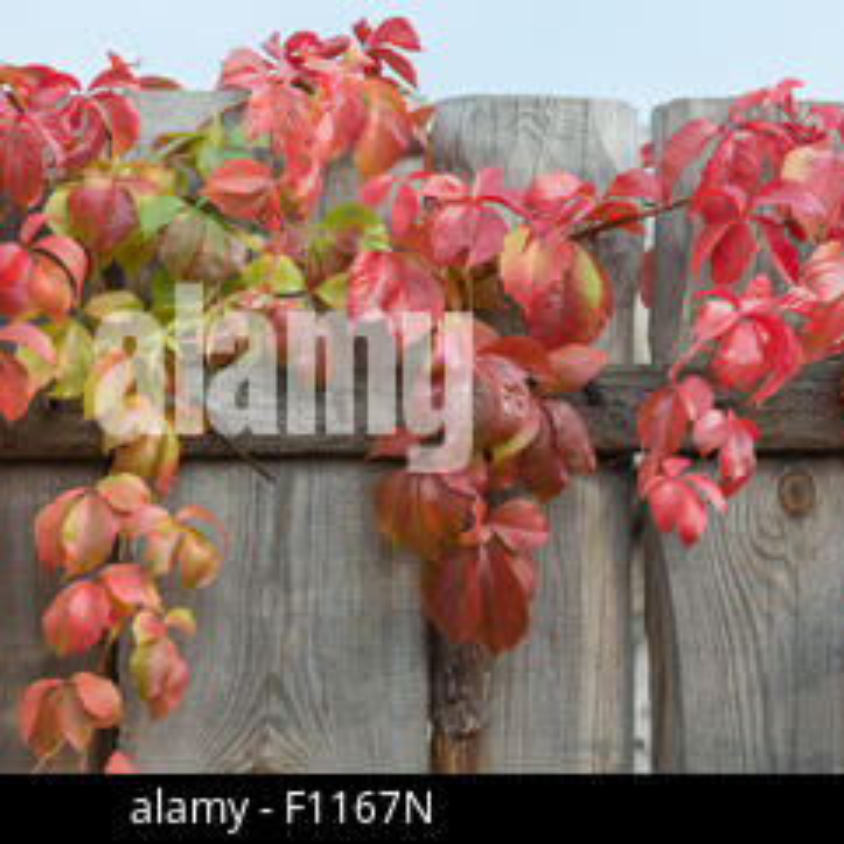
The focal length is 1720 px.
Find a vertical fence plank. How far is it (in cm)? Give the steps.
Location: (288, 604)
Opposite edges: (225, 92), (309, 765)
Apparent span = √((309 - 225)² + (765 - 92)²) = 678 px
Physical span ≈ 39.5 cm
Depth = focal length · physical span / apparent span = 1720 · 39.5 / 678 = 100.2 cm
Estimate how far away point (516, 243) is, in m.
0.912
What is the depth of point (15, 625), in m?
1.008
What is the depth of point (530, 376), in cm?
94.1
